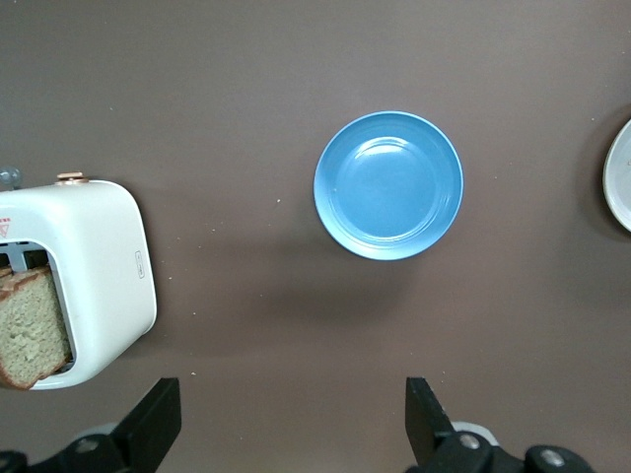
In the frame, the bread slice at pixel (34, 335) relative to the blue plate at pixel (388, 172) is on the left.
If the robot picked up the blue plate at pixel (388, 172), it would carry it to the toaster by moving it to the left in the frame.
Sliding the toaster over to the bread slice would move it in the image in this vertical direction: down.
